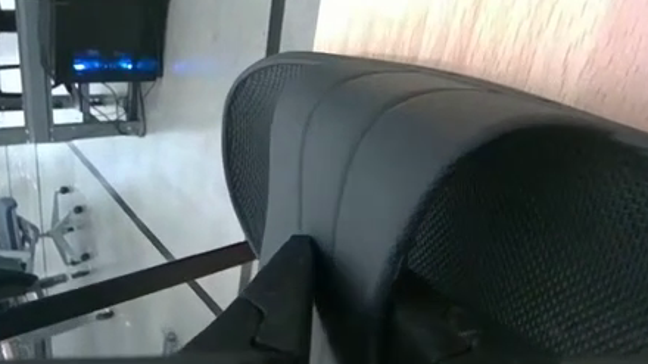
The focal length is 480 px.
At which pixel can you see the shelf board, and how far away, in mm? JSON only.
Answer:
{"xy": [555, 0], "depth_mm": 106}

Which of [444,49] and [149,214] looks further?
[149,214]

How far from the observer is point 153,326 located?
2.701 metres

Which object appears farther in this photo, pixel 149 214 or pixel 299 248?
pixel 149 214

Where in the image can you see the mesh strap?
[351,279]

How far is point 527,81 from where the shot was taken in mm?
113

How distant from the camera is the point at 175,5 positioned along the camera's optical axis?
1998mm

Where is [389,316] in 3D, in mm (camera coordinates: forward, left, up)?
(78, -10, -22)

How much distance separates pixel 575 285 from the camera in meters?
0.105

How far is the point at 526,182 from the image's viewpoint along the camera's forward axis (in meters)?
0.106

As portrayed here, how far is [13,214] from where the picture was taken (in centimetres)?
326.0

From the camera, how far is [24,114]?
6.708 ft

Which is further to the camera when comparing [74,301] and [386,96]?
[74,301]

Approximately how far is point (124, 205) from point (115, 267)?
501mm

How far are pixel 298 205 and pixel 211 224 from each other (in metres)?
2.014

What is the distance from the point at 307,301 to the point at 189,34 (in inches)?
81.15

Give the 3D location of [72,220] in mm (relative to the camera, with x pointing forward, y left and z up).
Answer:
(3334, 1822, -278)

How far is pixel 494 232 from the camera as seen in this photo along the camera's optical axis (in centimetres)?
11.2

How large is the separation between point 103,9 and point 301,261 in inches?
84.76
